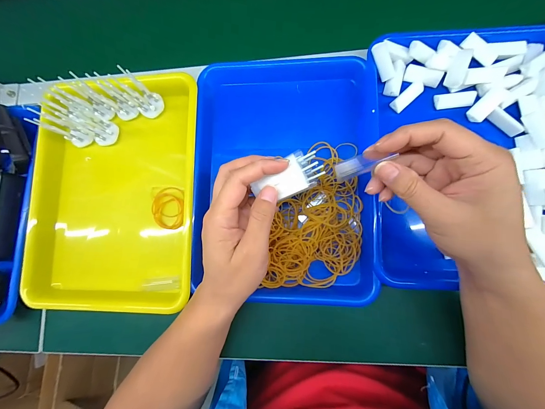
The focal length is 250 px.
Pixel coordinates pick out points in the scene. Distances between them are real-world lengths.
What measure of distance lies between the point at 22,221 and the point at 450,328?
0.605m

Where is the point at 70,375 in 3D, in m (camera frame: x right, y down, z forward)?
(-0.569, 0.481, 0.694)

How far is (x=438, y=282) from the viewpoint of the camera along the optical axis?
0.301m

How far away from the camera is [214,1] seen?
64.2cm

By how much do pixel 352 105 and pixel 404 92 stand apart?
0.073 meters

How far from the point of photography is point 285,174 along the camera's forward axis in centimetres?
25.0

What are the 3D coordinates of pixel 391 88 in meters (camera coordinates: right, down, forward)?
(0.165, -0.160, 0.340)

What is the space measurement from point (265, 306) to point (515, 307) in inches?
11.21

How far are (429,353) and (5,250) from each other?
0.602 metres

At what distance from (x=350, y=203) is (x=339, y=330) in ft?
0.636

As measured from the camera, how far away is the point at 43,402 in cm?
64.9

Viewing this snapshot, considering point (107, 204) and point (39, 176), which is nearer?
point (39, 176)

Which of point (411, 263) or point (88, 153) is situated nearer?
point (411, 263)

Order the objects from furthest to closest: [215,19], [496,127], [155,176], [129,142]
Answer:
1. [215,19]
2. [155,176]
3. [129,142]
4. [496,127]

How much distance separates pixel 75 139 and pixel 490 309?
55.9 cm

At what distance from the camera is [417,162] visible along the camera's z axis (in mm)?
235

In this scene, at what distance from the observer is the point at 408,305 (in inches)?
12.93

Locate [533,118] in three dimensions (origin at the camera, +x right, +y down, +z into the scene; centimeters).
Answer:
(33.1, -10.9, 31.1)

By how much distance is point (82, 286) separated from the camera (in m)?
0.408

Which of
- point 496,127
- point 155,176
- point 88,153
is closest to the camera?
point 496,127

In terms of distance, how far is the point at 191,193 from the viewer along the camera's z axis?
333 mm

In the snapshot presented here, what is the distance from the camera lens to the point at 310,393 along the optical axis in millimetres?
338

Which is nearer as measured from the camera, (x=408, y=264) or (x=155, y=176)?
(x=408, y=264)
